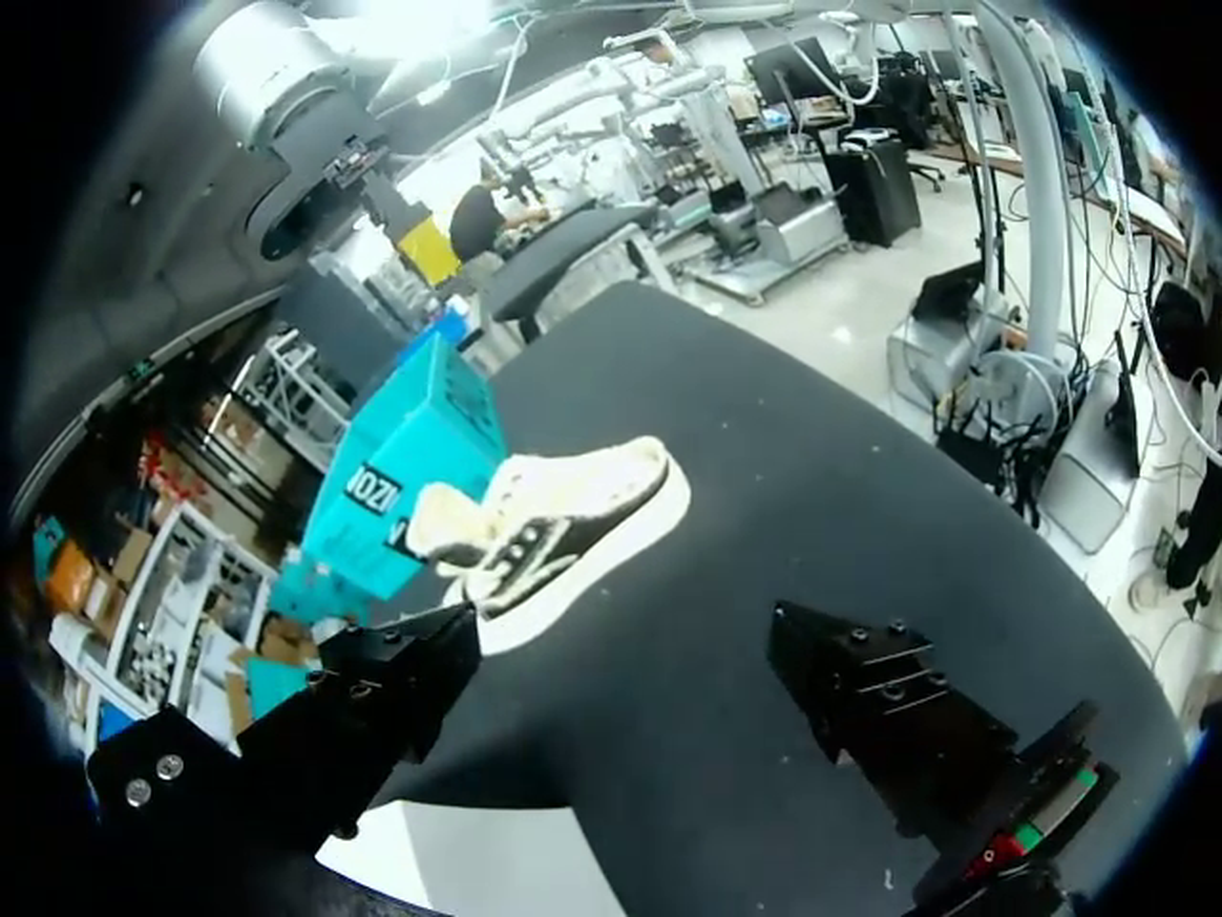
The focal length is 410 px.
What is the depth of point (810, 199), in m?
1.61
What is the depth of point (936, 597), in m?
0.19
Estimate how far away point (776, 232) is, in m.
1.60
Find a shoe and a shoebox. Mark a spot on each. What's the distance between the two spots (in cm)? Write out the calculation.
Shoe: pixel (558, 524), depth ~ 28.4 cm
Shoebox: pixel (426, 428), depth ~ 42.0 cm
Offset in the image plane ~ 19.7 cm
Depth offset = 42.0 - 28.4 = 13.6 cm
Distance = sqrt(offset in the image plane**2 + depth offset**2) = sqrt(19.7**2 + 13.6**2) = 23.9 cm
